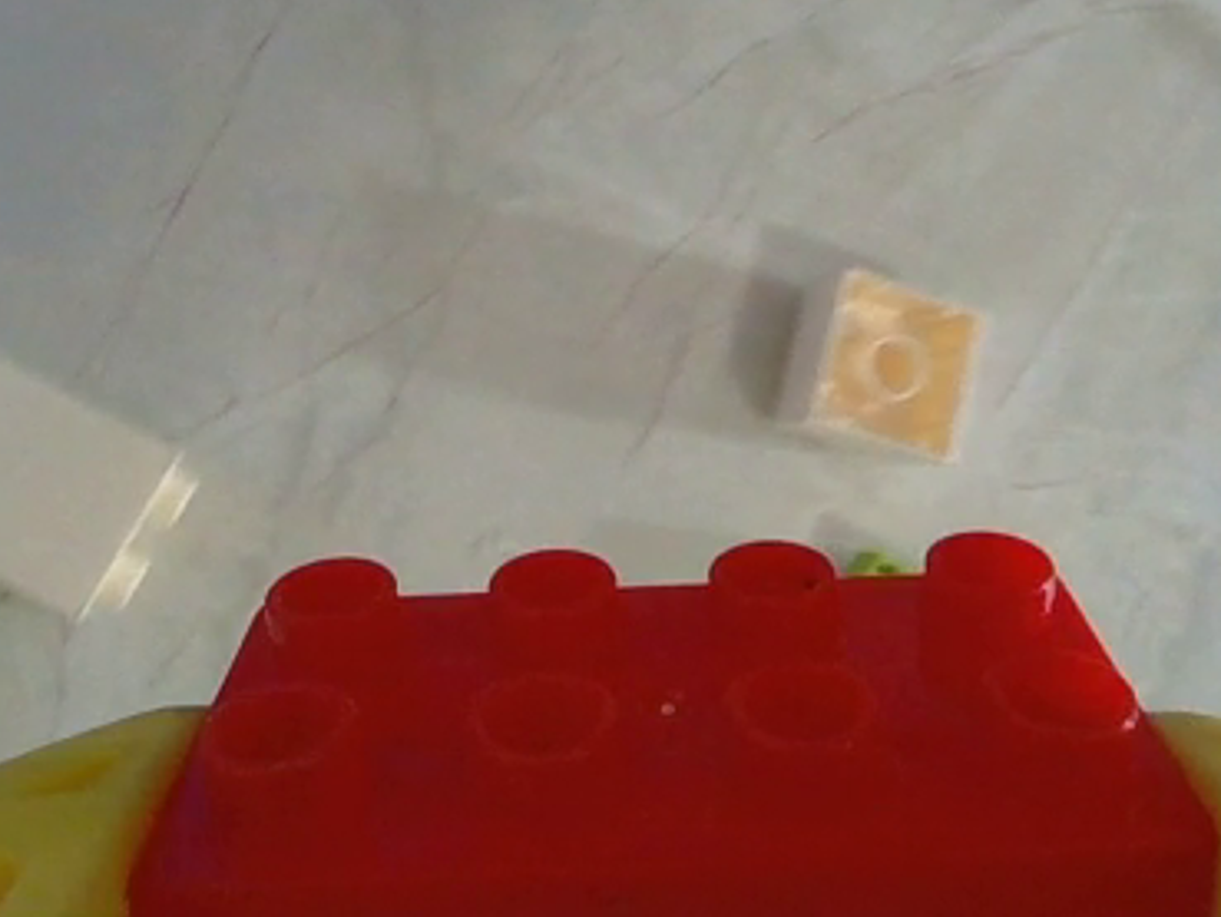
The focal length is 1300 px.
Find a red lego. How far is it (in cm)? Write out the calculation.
Pixel: (789, 829)
Endpoints: (148, 844), (1199, 802)
Apparent size = sqrt((1199 - 148)^2 + (844 - 802)^2) = 1052 px
Real size: about 6.1 cm
Distance = focal length * real size / apparent size = 1300 * 6.1 / 1052 = 7.5 cm
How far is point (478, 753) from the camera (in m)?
0.08
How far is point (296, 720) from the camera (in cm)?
8.2
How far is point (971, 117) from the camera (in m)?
0.29
